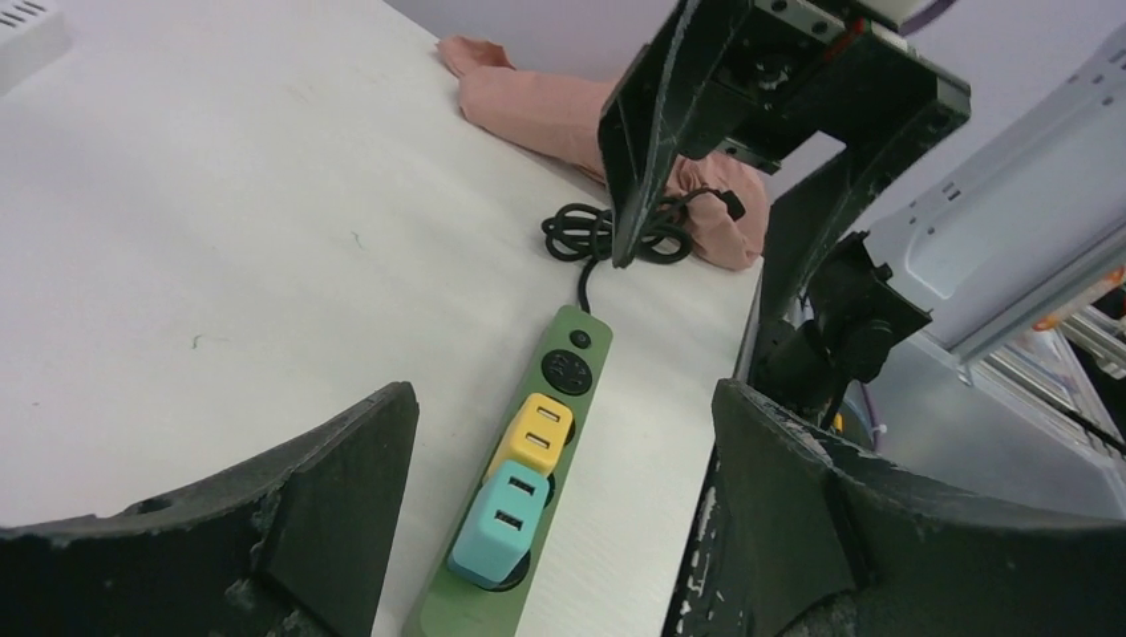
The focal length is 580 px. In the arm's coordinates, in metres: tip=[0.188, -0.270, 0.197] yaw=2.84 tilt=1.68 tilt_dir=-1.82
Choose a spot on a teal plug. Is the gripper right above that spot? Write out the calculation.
Teal plug: at (502, 520)
Spot straight below the gripper: (424, 605)
Gap right in the image ≈ 0.020 m
Gap up in the image ≈ 0.024 m
Image right, in the arm's axes = (cos(yaw), sin(yaw)) = (cos(2.84), sin(2.84)) = (-0.955, 0.297)
Image up, in the arm's axes = (-sin(yaw), cos(yaw)) = (-0.297, -0.955)
Move = gap right × image right + gap up × image up = 0.020 × (-0.955, 0.297) + 0.024 × (-0.297, -0.955) = (-0.026, -0.017) m
Target = tip + move = (0.188, -0.270) + (-0.026, -0.017) = (0.162, -0.287) m
Length of the move = √((-0.026)² + (-0.017)²) = 0.031 m
Lined up (within 0.02 m)? 0.031 ≥ 0.02, so no
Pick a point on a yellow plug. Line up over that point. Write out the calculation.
Yellow plug: at (533, 441)
Spot straight below the gripper: (424, 605)
Gap right in the image ≈ 0.030 m
Gap up in the image ≈ 0.065 m
Image right, in the arm's axes = (cos(yaw), sin(yaw)) = (cos(2.84), sin(2.84)) = (-0.955, 0.297)
Image up, in the arm's axes = (-sin(yaw), cos(yaw)) = (-0.297, -0.955)
Move = gap right × image right + gap up × image up = 0.030 × (-0.955, 0.297) + 0.065 × (-0.297, -0.955) = (-0.048, -0.053) m
Target = tip + move = (0.188, -0.270) + (-0.048, -0.053) = (0.140, -0.323) m
Length of the move = √((-0.048)² + (-0.053)²) = 0.072 m
Lined up already (within 0.02 m)? 0.072 ≥ 0.02, so no
